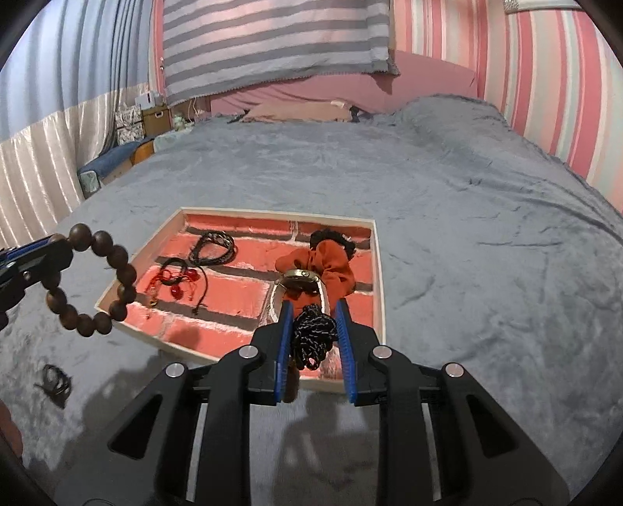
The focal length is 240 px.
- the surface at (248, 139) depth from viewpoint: 89.4 cm
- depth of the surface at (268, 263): 32.2 cm
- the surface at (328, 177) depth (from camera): 55.5 cm
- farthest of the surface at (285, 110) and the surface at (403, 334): The surface at (285, 110)
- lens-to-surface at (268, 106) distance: 138.0 cm
